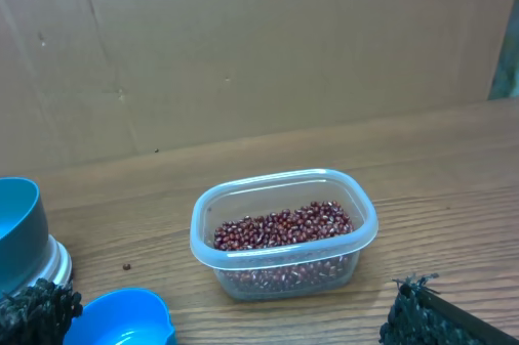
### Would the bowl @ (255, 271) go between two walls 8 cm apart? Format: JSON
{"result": false}

